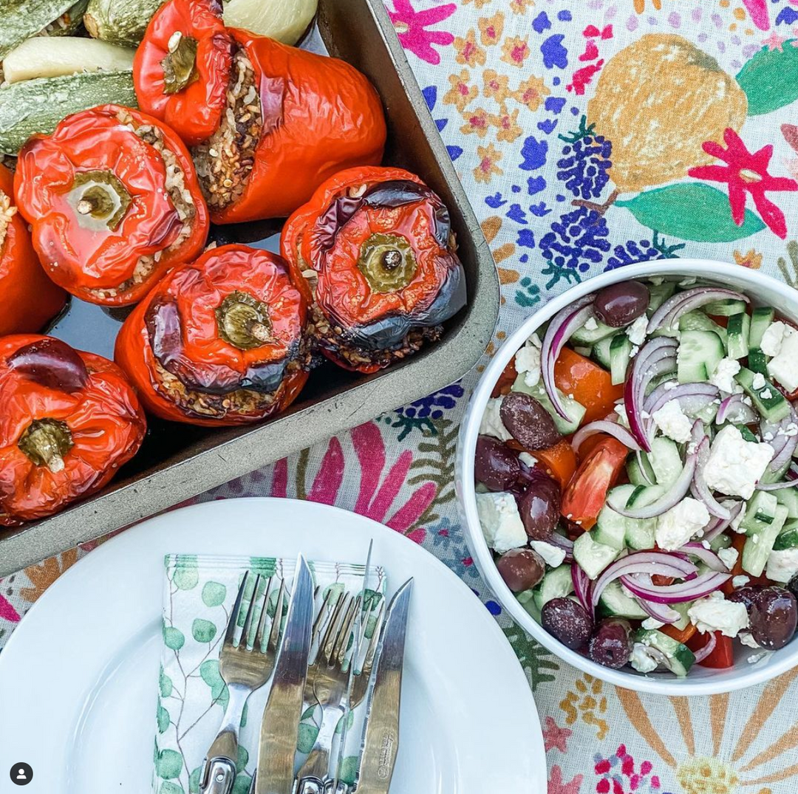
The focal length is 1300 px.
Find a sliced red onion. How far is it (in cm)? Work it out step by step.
Pixel: (558, 341)
Opposite edges: (551, 404), (574, 301)
Size in pixels = √((574 − 551)² + (404 − 301)²) = 106 px
Actual size ≈ 4.4 cm
Distance from the camera = focal length × actual size ÷ size in pixels = 1300 × 4.4 ÷ 106 = 54.0 cm
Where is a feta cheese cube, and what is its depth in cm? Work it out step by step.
Pixel: (736, 463)
Opposite edges: (725, 493), (745, 439)
Size in pixels = √((745 − 725)² + (493 − 439)²) = 58 px
Actual size ≈ 2.4 cm
Distance from the camera = focal length × actual size ÷ size in pixels = 1300 × 2.4 ÷ 58 = 53.8 cm
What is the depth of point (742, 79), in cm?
59.3
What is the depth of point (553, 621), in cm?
54.2
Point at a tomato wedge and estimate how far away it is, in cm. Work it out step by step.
Pixel: (594, 482)
Opposite edges: (572, 520), (617, 439)
Size in pixels = √((617 − 572)² + (520 − 439)²) = 93 px
Actual size ≈ 3.9 cm
Distance from the camera = focal length × actual size ÷ size in pixels = 1300 × 3.9 ÷ 93 = 54.5 cm
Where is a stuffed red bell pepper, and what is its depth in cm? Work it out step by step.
Pixel: (375, 265)
Opposite edges: (362, 168), (386, 365)
Size in pixels = √((386 − 362)² + (365 − 168)²) = 198 px
Actual size ≈ 7.9 cm
Distance from the camera = focal length × actual size ÷ size in pixels = 1300 × 7.9 ÷ 198 = 51.9 cm
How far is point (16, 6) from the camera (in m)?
0.54
